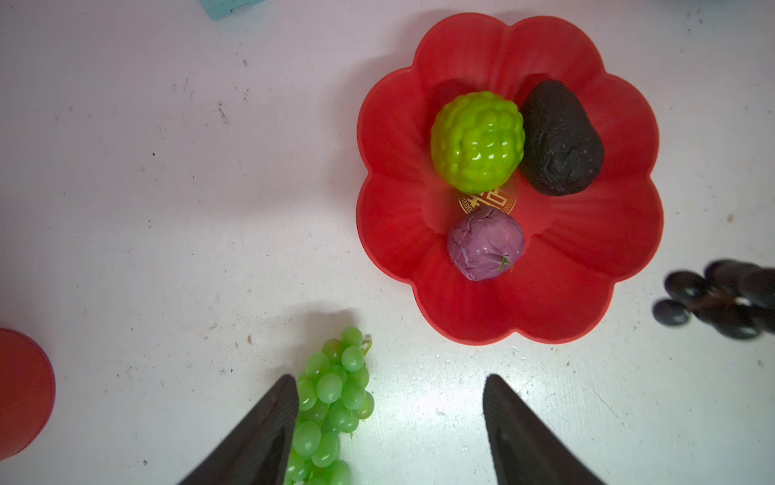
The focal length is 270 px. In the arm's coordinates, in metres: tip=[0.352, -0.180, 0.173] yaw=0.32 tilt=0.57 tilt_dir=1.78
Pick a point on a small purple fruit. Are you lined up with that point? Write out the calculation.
Small purple fruit: pixel (485, 241)
Going straight down, the gripper lands at: (376, 314)
Error right in the image ≈ 0.082 m
Error up in the image ≈ 0.059 m
Image right, in the arm's axes = (cos(yaw), sin(yaw)) = (cos(0.32), sin(0.32)) = (0.949, 0.315)
Image up, in the arm's axes = (-sin(yaw), cos(yaw)) = (-0.315, 0.949)
Move = error right × image right + error up × image up = 0.082 × (0.949, 0.315) + 0.059 × (-0.315, 0.949) = (0.059, 0.082) m
Goal = tip + move = (0.352, -0.180) + (0.059, 0.082) = (0.411, -0.098) m
Length of the move = √(0.059² + 0.082²) = 0.101 m
Lined up (within 0.02 m)? 0.101 ≥ 0.02, so no
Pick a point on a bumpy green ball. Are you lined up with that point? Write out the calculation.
Bumpy green ball: pixel (477, 132)
Going straight down, the gripper lands at: (376, 314)
Error right in the image ≈ 0.074 m
Error up in the image ≈ 0.135 m
Image right, in the arm's axes = (cos(yaw), sin(yaw)) = (cos(0.32), sin(0.32)) = (0.949, 0.315)
Image up, in the arm's axes = (-sin(yaw), cos(yaw)) = (-0.315, 0.949)
Move = error right × image right + error up × image up = 0.074 × (0.949, 0.315) + 0.135 × (-0.315, 0.949) = (0.028, 0.151) m
Goal = tip + move = (0.352, -0.180) + (0.028, 0.151) = (0.380, -0.029) m
Length of the move = √(0.028² + 0.151²) = 0.154 m
Lined up (within 0.02 m)? 0.154 ≥ 0.02, so no
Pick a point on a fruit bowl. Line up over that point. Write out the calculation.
Fruit bowl: pixel (593, 233)
Going straight down, the gripper lands at: (376, 314)
Error right in the image ≈ 0.199 m
Error up in the image ≈ 0.069 m
Image right, in the arm's axes = (cos(yaw), sin(yaw)) = (cos(0.32), sin(0.32)) = (0.949, 0.315)
Image up, in the arm's axes = (-sin(yaw), cos(yaw)) = (-0.315, 0.949)
Move = error right × image right + error up × image up = 0.199 × (0.949, 0.315) + 0.069 × (-0.315, 0.949) = (0.167, 0.128) m
Goal = tip + move = (0.352, -0.180) + (0.167, 0.128) = (0.519, -0.052) m
Length of the move = √(0.167² + 0.128²) = 0.210 m
Already lined up (within 0.02 m)? 0.210 ≥ 0.02, so no
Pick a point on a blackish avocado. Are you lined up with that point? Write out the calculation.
Blackish avocado: pixel (561, 165)
Going straight down, the gripper lands at: (376, 314)
Error right in the image ≈ 0.147 m
Error up in the image ≈ 0.117 m
Image right, in the arm's axes = (cos(yaw), sin(yaw)) = (cos(0.32), sin(0.32)) = (0.949, 0.315)
Image up, in the arm's axes = (-sin(yaw), cos(yaw)) = (-0.315, 0.949)
Move = error right × image right + error up × image up = 0.147 × (0.949, 0.315) + 0.117 × (-0.315, 0.949) = (0.103, 0.157) m
Goal = tip + move = (0.352, -0.180) + (0.103, 0.157) = (0.455, -0.023) m
Length of the move = √(0.103² + 0.157²) = 0.188 m
Lined up (within 0.02 m)? 0.188 ≥ 0.02, so no
